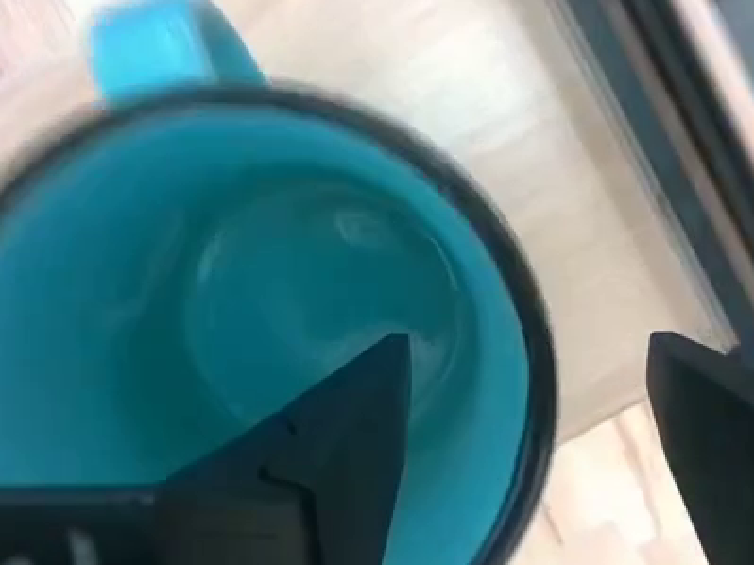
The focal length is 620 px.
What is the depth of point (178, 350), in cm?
17.5
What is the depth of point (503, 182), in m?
0.202
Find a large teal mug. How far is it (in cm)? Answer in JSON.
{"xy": [239, 229], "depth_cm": 18.1}
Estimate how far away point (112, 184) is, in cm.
12.5
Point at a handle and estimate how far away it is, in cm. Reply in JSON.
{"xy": [163, 40], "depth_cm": 11.8}
